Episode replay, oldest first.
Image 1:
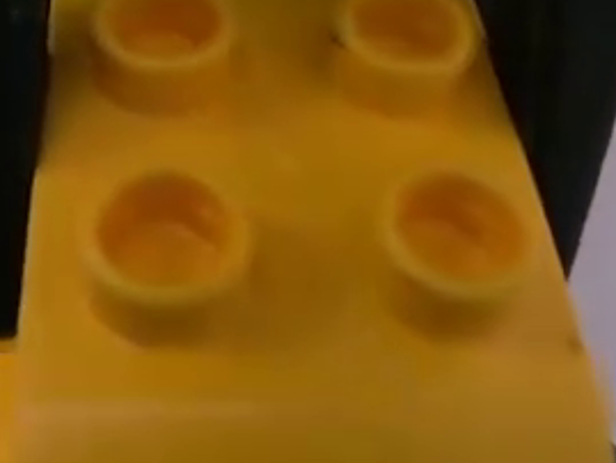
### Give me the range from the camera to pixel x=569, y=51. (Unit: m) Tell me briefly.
Measured from the camera, pixel x=569, y=51 is 0.067 meters away.

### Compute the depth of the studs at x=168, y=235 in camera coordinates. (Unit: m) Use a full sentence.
Measured from the camera, the studs at x=168, y=235 are 0.058 meters away.

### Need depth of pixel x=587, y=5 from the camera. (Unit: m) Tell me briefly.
Pixel x=587, y=5 has a depth from the camera of 0.065 meters.

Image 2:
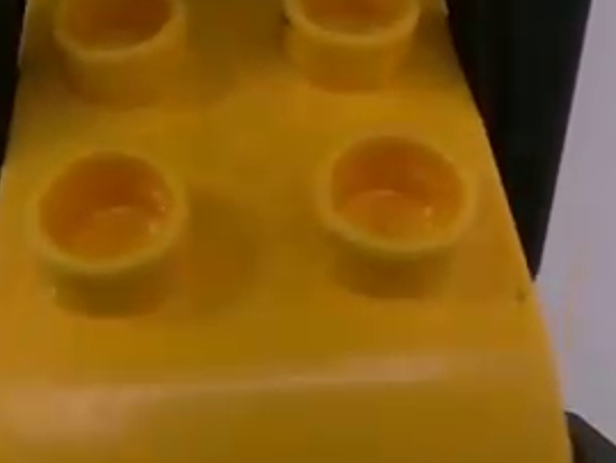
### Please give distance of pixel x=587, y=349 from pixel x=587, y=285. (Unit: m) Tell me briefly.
The straight-line distance between pixel x=587, y=349 and pixel x=587, y=285 is 0.010 meters.

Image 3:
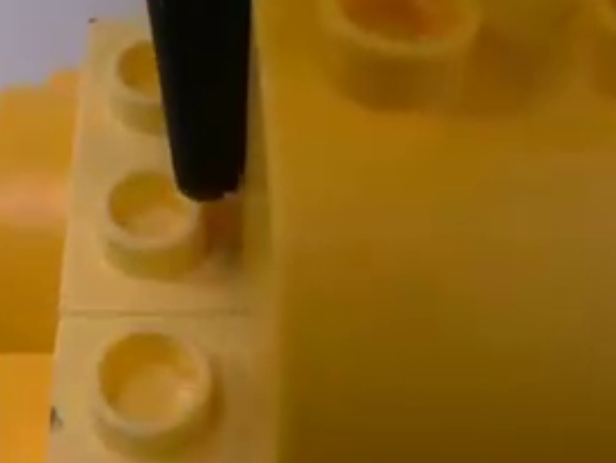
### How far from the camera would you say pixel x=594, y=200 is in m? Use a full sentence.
Seen from the camera, pixel x=594, y=200 lies at a depth of 0.052 meters.

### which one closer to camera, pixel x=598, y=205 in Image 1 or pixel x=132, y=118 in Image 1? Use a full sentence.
Depth-wise, of pixel x=598, y=205 in Image 1 and pixel x=132, y=118 in Image 1, the nearer is pixel x=132, y=118 in Image 1.

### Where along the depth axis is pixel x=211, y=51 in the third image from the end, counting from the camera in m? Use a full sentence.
Seen from the camera, pixel x=211, y=51 in the third image from the end lies at a depth of 0.063 meters.

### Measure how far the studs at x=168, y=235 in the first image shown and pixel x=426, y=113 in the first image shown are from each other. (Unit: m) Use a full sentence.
A string stretched from the studs at x=168, y=235 in the first image shown to pixel x=426, y=113 in the first image shown would measure 0.021 meters.

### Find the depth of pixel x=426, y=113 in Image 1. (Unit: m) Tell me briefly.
The depth of pixel x=426, y=113 in Image 1 is 0.065 meters.

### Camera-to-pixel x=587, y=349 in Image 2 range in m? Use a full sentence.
From the look of it, pixel x=587, y=349 in Image 2 is 0.125 meters from the camera.

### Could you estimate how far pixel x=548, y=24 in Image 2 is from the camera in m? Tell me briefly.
Pixel x=548, y=24 in Image 2 is at a depth of 0.066 meters.

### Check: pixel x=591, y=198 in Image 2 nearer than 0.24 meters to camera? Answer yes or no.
Yes.

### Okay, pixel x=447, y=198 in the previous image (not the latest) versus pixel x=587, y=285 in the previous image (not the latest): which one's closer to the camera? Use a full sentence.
For pixel x=447, y=198 in the previous image (not the latest) versus pixel x=587, y=285 in the previous image (not the latest), closer to the camera is pixel x=447, y=198 in the previous image (not the latest).

